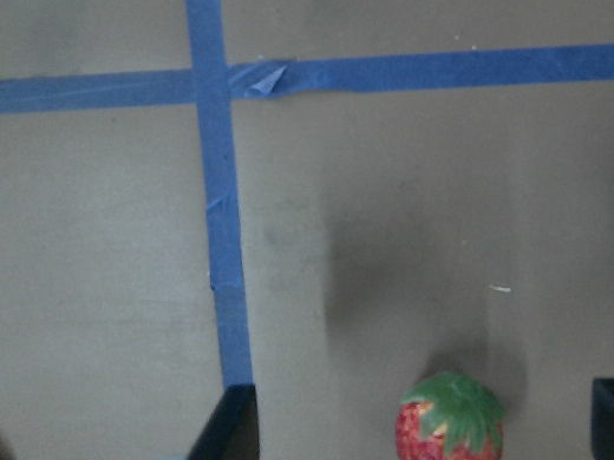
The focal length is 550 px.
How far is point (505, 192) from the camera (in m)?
0.154
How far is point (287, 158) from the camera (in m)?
0.155
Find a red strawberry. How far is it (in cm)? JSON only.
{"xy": [450, 435], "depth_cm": 13.5}
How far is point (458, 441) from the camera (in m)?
0.135
